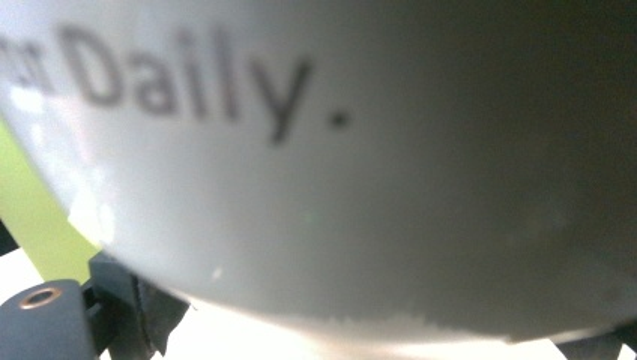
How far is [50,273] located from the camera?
233 mm

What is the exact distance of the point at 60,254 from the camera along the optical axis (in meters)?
0.229
